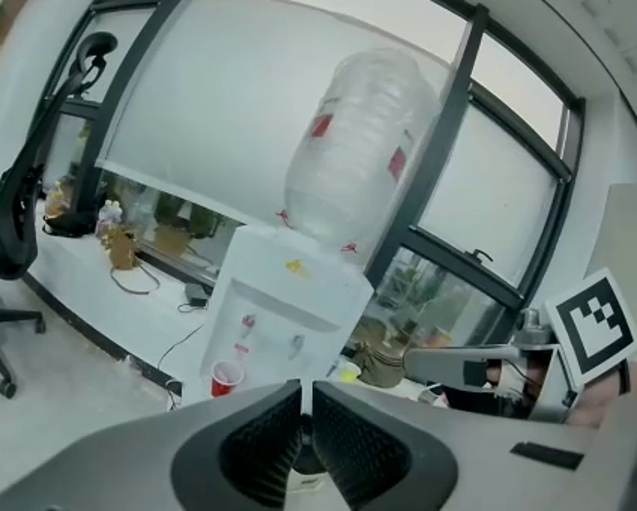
The segment joining the surface at (445, 133) and the surface at (501, 191) has a length of 44.7cm.
Looking at the surface at (501, 191) and the surface at (277, 462), the one further back is the surface at (501, 191).
From the lens, the surface at (220, 190) is about 103.3cm away.
The range from the camera to the surface at (150, 136) is 98.6cm.
